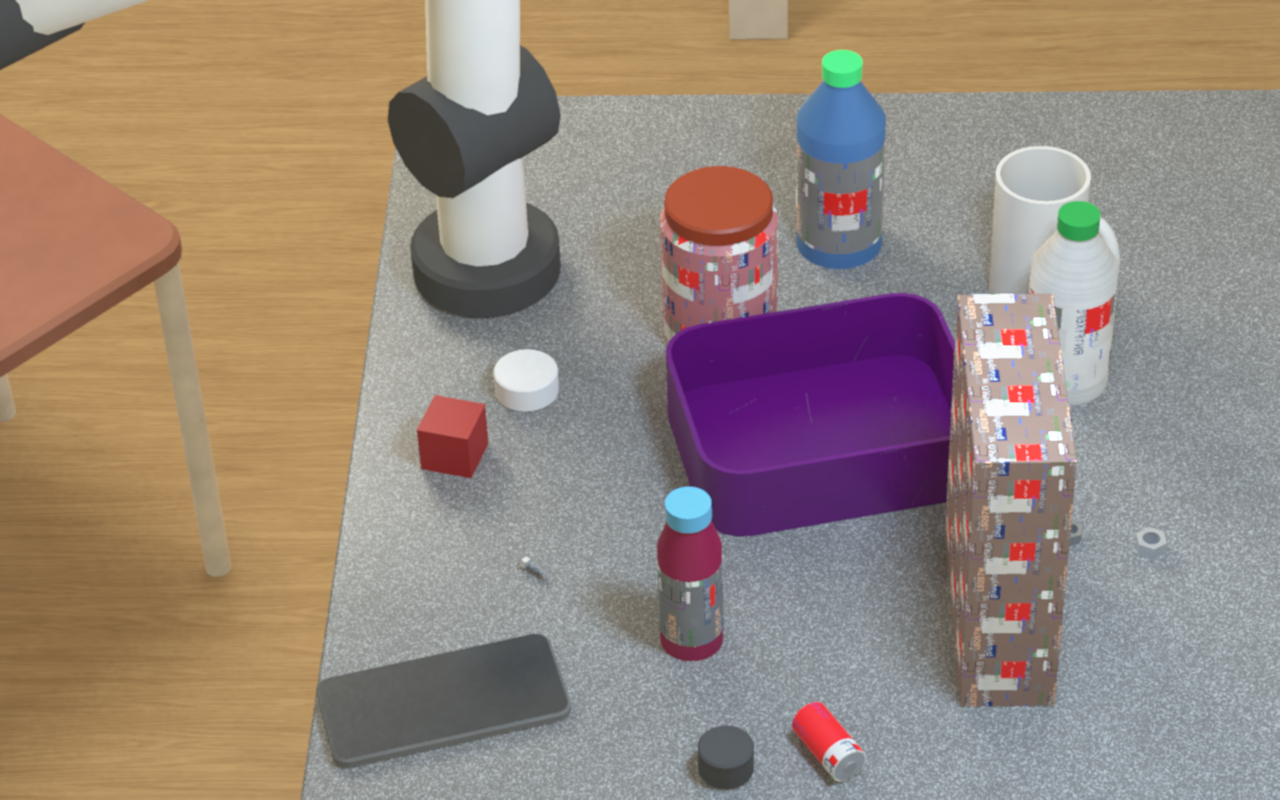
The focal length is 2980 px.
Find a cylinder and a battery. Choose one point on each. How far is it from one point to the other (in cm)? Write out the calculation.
Cylinder: at (725, 757), depth ≈ 191.7 cm
Battery: at (829, 741), depth ≈ 192.3 cm
Gap across the image ≈ 6.8 cm
Depth gap = 192.3 - 191.7 = 0.6 cm
Total distance = sqrt(gap across the image^2 + depth gap^2) = sqrt(6.8^2 + 0.6^2) = 6.8 cm
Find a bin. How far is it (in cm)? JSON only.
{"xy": [814, 412], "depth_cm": 219.0}
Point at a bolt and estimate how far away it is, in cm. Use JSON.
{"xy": [532, 567], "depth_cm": 207.6}
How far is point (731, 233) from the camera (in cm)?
214.7
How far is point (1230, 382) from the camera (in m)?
2.205
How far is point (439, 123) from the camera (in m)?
2.171
